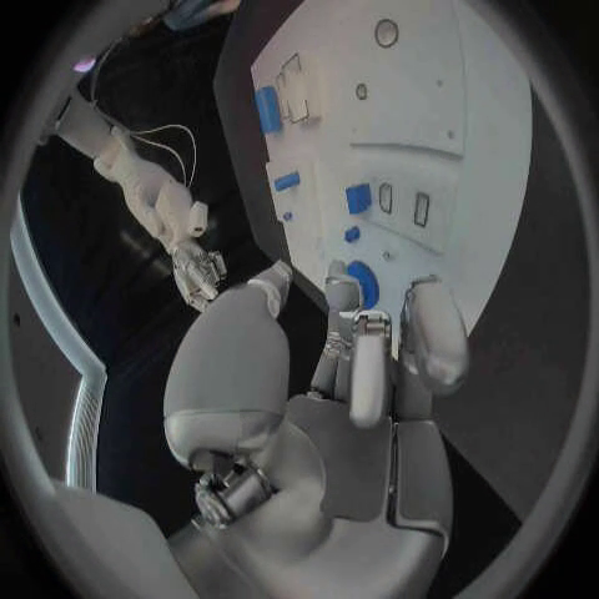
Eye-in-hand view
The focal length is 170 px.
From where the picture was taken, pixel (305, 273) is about 0.41m away.
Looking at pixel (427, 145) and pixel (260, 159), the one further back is pixel (260, 159).
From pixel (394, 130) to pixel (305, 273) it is 0.32m.
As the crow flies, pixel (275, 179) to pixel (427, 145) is 0.28m.
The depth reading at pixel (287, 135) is 0.22m.
